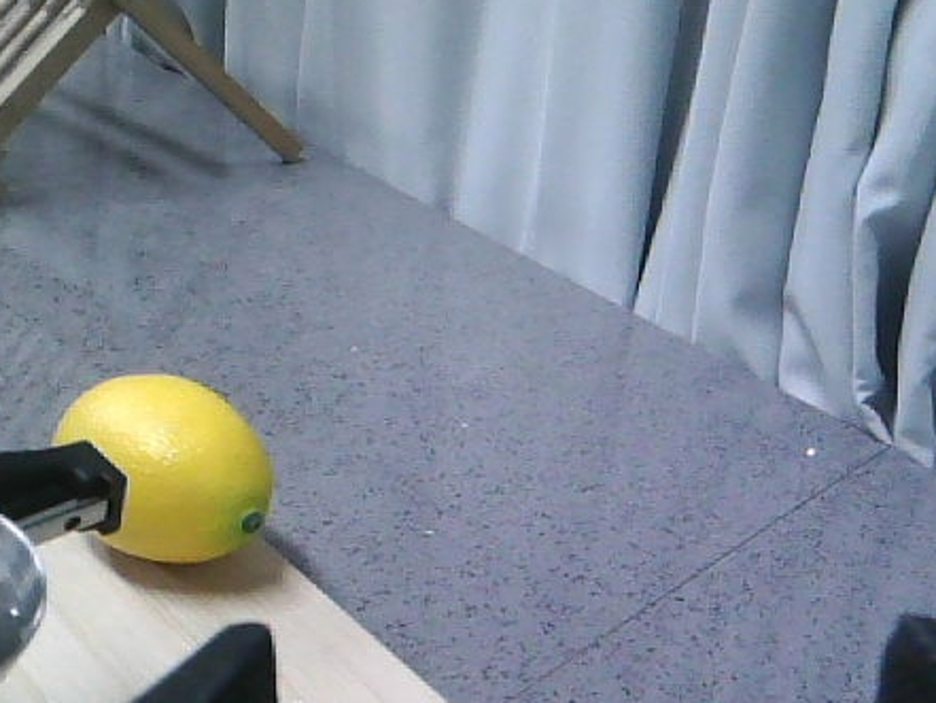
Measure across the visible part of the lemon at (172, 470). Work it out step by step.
Actual size ≈ 7.2 cm
Edges: (126, 377), (215, 556)
Size in the image = √((215 − 126)² + (556 − 377)²) = 200 px
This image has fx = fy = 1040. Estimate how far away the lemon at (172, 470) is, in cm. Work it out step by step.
Distance = focal length × actual size ÷ size in the image = 1040 × 7.2 ÷ 200 = 37.4 cm
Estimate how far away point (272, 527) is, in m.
0.449
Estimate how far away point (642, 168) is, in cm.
68.0
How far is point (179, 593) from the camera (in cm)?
37.9
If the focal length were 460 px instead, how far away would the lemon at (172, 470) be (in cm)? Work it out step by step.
Distance = focal length × actual size ÷ size in the image = 460 × 7.2 ÷ 200 = 16.6 cm
